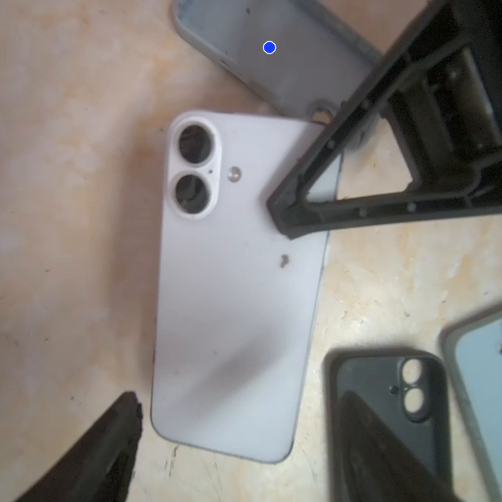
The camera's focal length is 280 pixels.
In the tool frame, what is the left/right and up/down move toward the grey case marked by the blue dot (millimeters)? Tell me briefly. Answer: 24 mm to the right and 116 mm up.
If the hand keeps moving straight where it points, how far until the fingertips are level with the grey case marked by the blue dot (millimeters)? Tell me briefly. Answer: 169 mm along the approach axis.
